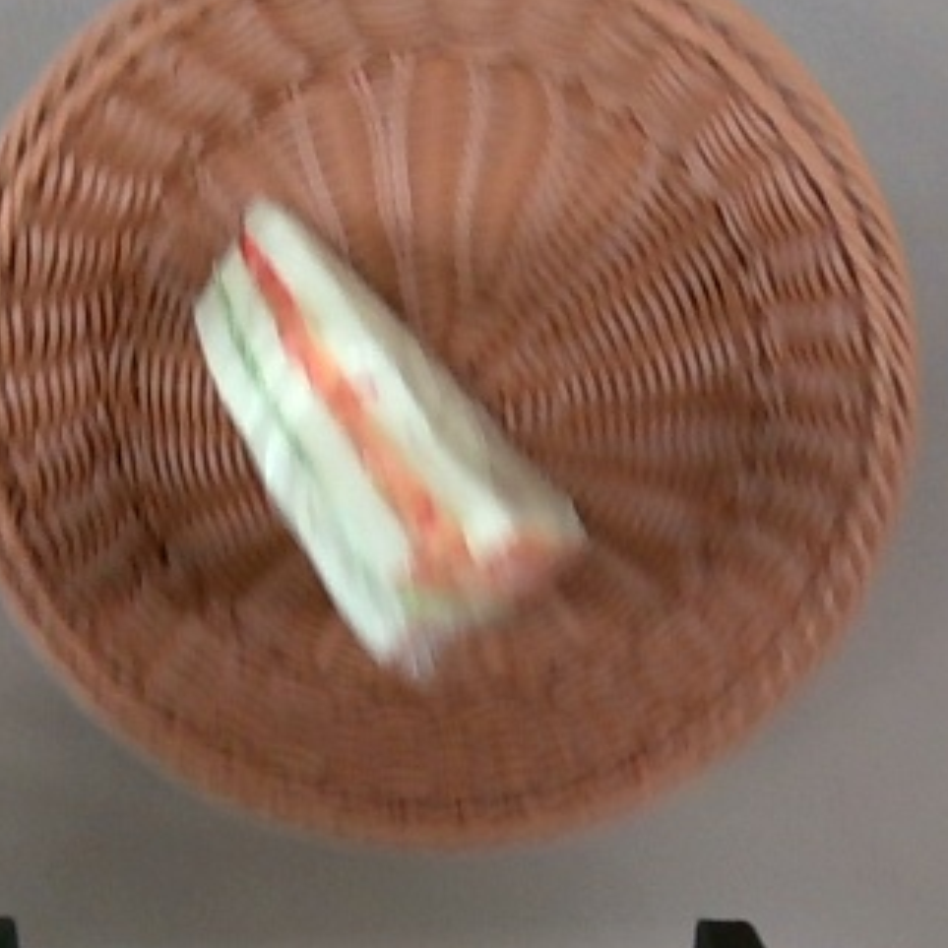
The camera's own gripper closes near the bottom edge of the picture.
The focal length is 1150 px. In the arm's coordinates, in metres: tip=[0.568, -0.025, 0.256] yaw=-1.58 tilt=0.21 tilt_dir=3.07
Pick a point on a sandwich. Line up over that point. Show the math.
Sandwich: at (379, 474)
Where the gripper would land: (404, 590)
Error right in the picture ≈ -0.007 m
Error up in the picture ≈ 0.024 m
Picture right, in the arm's axes = (cos(yaw), sin(yaw)) = (cos(-1.58), sin(-1.58)) = (-0.009, -1.000)
Picture up, in the arm's axes = (-sin(yaw), cos(yaw)) = (1.000, -0.009)
Move = error right * picture right + error up * picture up = -0.007 * (-0.009, -1.000) + 0.024 * (1.000, -0.009) = (0.024, 0.007) m
New position = tip + move = (0.568, -0.025) + (0.024, 0.007) = (0.592, -0.018) m
Distance to move = sqrt(0.024^2 + 0.007^2) = 0.025 m
Lined up before moving (within 0.02 m)? 0.025 >= 0.02, so no
